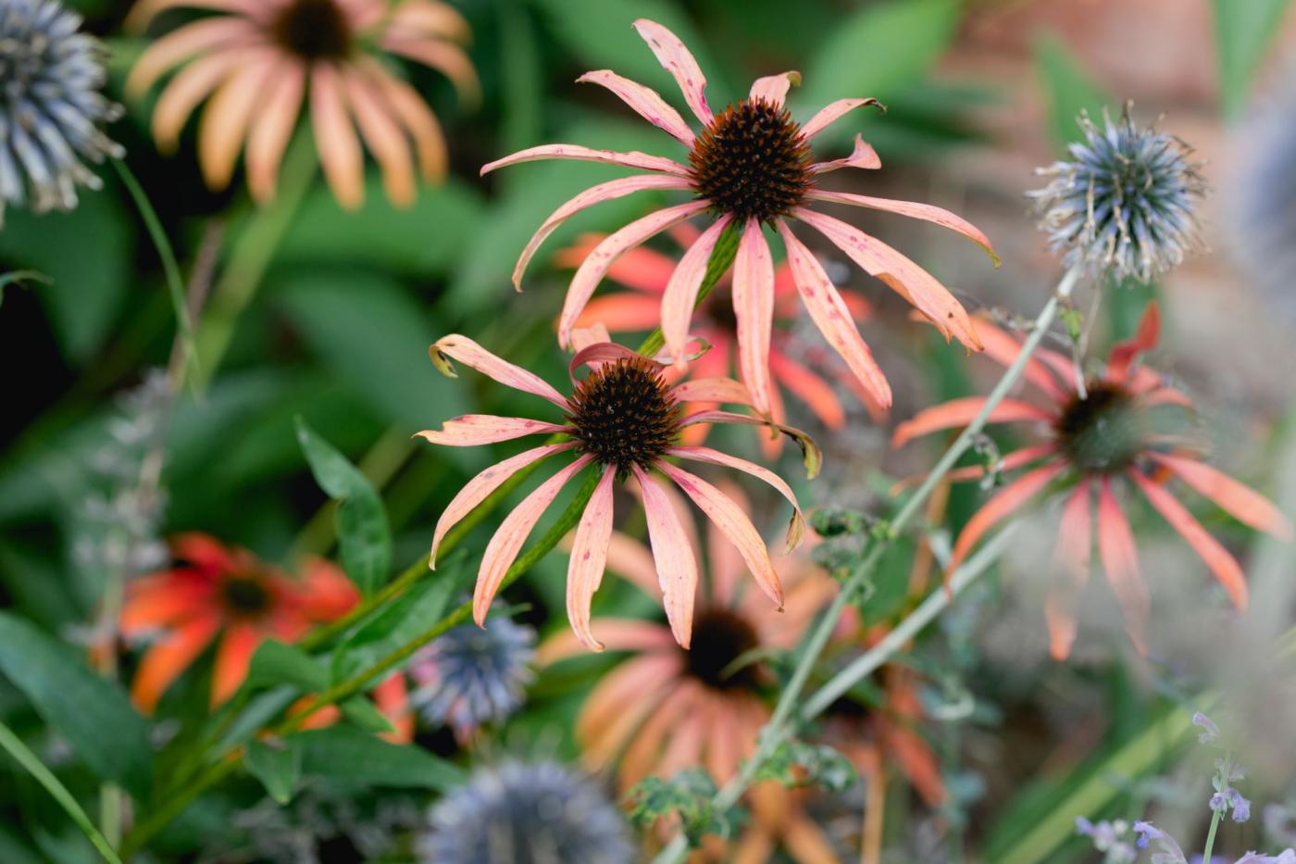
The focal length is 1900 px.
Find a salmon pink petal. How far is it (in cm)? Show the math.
Position in the image: (590, 157)
Edges: (483, 165), (686, 168)
Size in the image = sqrt((686 - 483)^2 + (168 - 165)^2) = 203 px
True size: about 4.1 cm
Depth = focal length * true size / size in the image = 1900 * 4.1 / 203 = 38.4 cm
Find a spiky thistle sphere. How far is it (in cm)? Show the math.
Position in the image: (1123, 200)
Edges: (1036, 206), (1204, 193)
Size in the image = sqrt((1204 - 1036)^2 + (206 - 193)^2) = 169 px
True size: about 3.7 cm
Depth = focal length * true size / size in the image = 1900 * 3.7 / 169 = 41.6 cm
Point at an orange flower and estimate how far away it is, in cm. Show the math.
Position in the image: (222, 614)
Edges: (123, 634), (346, 578)
Size in the image = sqrt((346 - 123)^2 + (634 - 578)^2) = 230 px
True size: about 7.3 cm
Depth = focal length * true size / size in the image = 1900 * 7.3 / 230 = 60.3 cm
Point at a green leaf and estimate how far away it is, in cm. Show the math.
Position in the image: (352, 511)
Edges: (300, 418), (381, 584)
Size in the image = sqrt((381 - 300)^2 + (584 - 418)^2) = 185 px
True size: about 4.2 cm
Depth = focal length * true size / size in the image = 1900 * 4.2 / 185 = 43.1 cm
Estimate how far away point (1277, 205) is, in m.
0.496
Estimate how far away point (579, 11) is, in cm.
71.2
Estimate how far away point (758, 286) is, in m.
0.378
